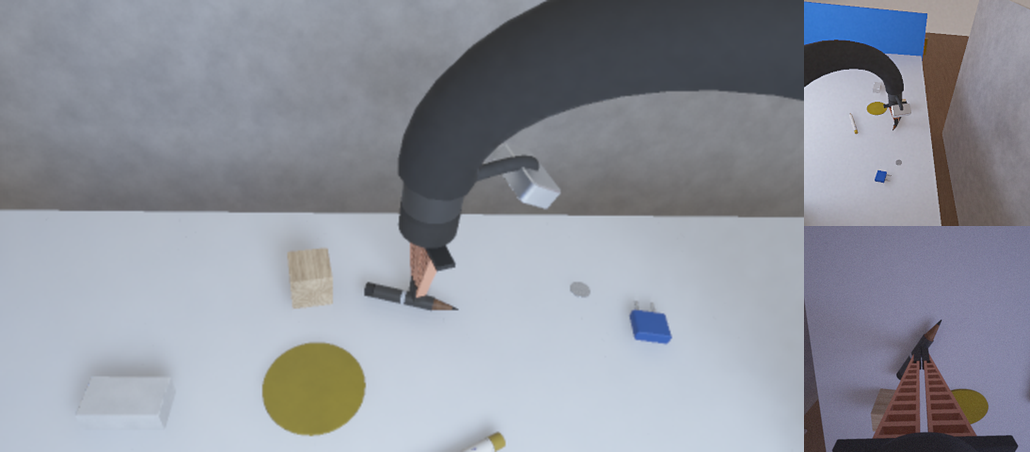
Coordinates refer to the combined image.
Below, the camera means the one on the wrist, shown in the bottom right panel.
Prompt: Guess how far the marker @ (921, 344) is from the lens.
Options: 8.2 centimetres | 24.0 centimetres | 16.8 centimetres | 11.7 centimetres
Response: 16.8 centimetres

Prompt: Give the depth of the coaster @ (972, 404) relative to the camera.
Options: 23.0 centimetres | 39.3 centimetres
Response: 23.0 centimetres

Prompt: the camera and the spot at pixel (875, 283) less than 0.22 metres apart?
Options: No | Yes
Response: Yes

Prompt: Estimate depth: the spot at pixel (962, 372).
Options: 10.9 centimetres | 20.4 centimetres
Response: 20.4 centimetres

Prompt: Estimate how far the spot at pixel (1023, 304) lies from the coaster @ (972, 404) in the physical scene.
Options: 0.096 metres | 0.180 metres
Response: 0.180 metres

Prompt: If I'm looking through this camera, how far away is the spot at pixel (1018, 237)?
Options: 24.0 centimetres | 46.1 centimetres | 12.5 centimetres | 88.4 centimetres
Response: 12.5 centimetres

